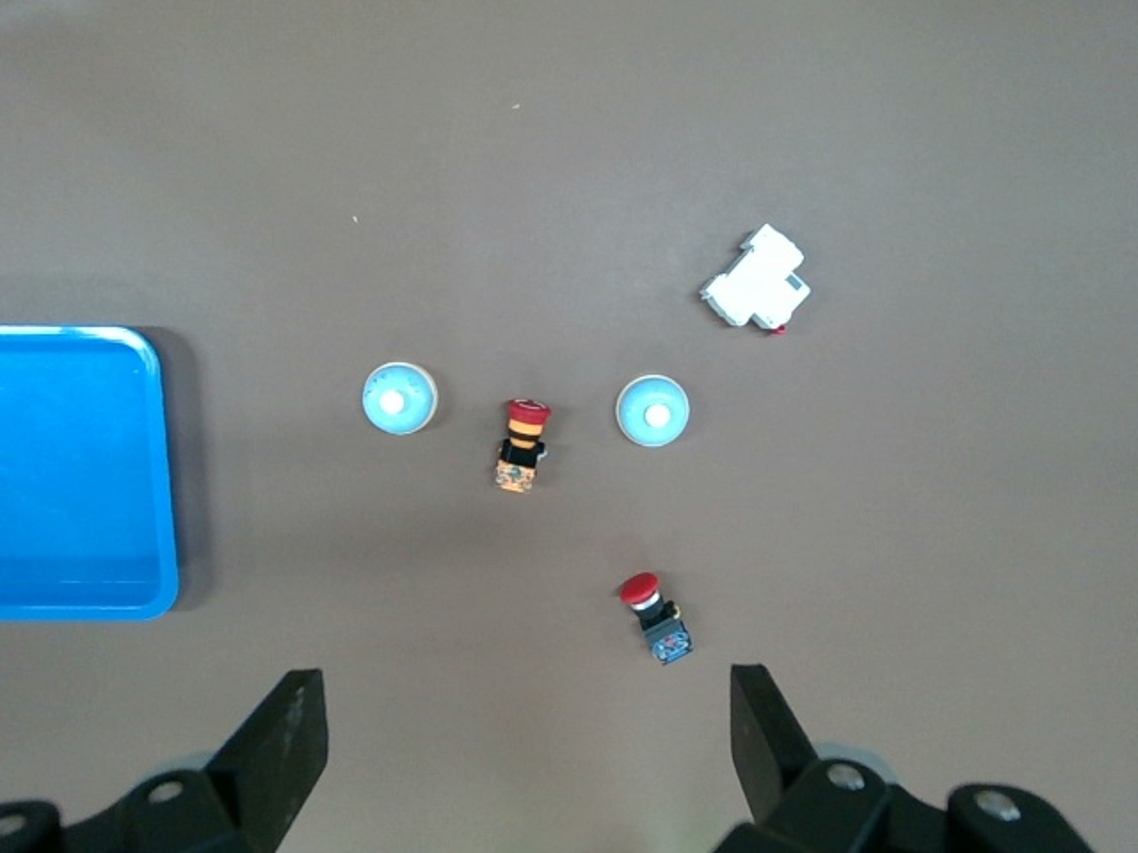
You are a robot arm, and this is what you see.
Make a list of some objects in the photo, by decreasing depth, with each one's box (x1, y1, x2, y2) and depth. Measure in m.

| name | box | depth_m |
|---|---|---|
| blue plastic tray | [0, 325, 178, 620] | 0.629 |
| small toy figure | [621, 572, 692, 665] | 0.621 |
| small toy figure | [496, 400, 551, 492] | 0.598 |
| blue round cup | [615, 375, 690, 448] | 0.579 |
| blue round cup | [363, 363, 437, 435] | 0.575 |
| small toy figure | [701, 224, 811, 334] | 0.568 |

